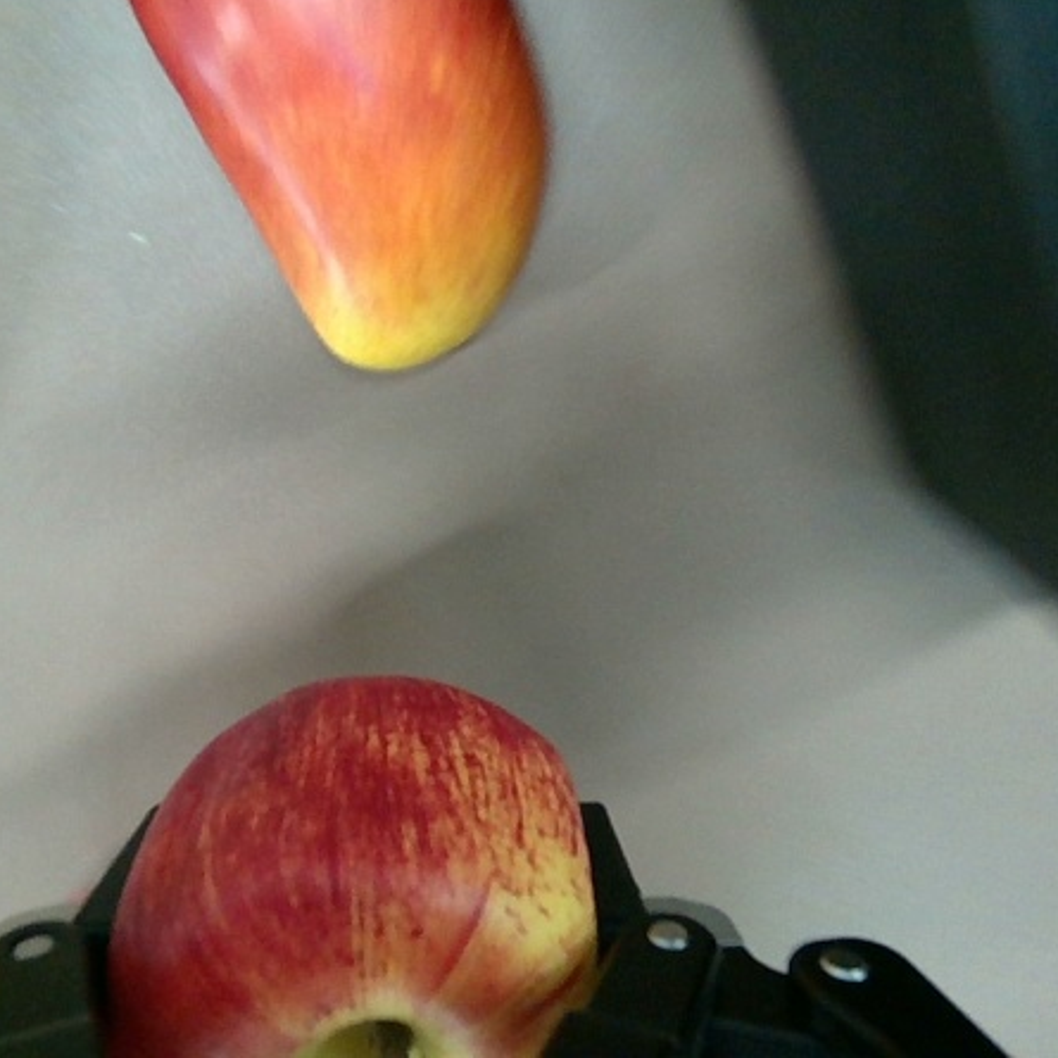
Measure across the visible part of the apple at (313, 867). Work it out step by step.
True span ≈ 5.7 cm
Edges: (131, 867), (588, 867)
Apparent span = 588 - 131 = 457 px
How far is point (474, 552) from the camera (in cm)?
23.3
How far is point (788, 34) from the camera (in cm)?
18.3
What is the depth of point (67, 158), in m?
0.199
